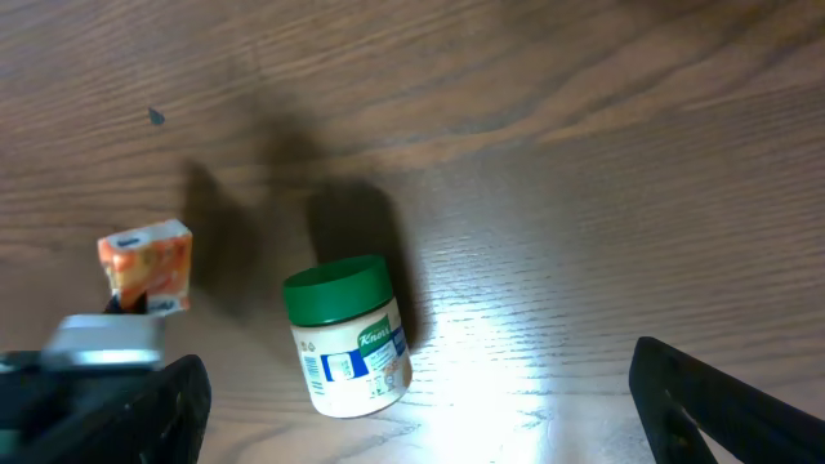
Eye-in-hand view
**Question:** Operator check: the orange packet left or right of TCP?
**Answer:** left

**Question:** 0.08 m forward along the gripper axis — would that still leave it short of the orange packet? Answer yes or no.
**Answer:** yes

**Question:** How far are the gripper fingertips from the jar?
**Answer:** 0.141 m

